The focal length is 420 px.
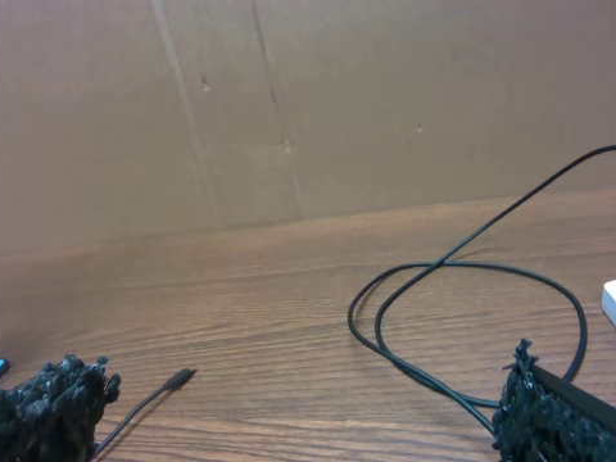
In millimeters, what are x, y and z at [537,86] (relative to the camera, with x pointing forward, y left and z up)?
(523, -289, 182)

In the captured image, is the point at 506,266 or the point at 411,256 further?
the point at 411,256

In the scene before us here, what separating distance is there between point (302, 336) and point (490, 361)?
16.7 centimetres

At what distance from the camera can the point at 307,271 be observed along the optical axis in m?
0.513

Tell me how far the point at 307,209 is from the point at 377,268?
205mm

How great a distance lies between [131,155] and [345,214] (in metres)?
0.362

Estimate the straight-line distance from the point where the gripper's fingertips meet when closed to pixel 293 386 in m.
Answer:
0.270

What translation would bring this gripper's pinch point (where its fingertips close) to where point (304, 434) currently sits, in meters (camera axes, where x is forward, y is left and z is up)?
(0.208, 0.002, -0.114)

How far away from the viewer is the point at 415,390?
319 millimetres

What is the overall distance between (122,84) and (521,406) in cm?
68.3

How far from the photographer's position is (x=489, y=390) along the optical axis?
303 mm

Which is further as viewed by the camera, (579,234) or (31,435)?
(579,234)

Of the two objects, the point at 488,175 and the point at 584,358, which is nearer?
the point at 584,358

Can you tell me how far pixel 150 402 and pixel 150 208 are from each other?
417 millimetres

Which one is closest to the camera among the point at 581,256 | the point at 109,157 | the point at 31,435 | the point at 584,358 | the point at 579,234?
the point at 31,435

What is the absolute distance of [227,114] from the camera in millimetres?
617

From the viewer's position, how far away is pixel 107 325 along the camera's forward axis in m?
0.497

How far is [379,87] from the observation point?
56.1cm

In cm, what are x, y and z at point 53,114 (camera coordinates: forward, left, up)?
(67.2, 41.7, 19.0)

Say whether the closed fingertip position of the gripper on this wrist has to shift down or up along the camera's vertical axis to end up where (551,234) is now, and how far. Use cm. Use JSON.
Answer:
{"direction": "up", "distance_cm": 3.1}

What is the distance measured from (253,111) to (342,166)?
0.153 m

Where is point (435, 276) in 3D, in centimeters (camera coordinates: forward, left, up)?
(44.8, -13.7, -4.9)

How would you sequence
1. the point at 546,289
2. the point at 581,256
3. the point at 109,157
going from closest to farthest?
the point at 546,289, the point at 581,256, the point at 109,157

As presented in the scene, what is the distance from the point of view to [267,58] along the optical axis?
1.877ft

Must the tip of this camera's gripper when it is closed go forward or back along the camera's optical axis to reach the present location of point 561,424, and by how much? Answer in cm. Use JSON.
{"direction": "back", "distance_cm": 2.0}

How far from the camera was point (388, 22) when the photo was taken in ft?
1.722

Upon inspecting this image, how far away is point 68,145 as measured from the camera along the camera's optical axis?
691 mm
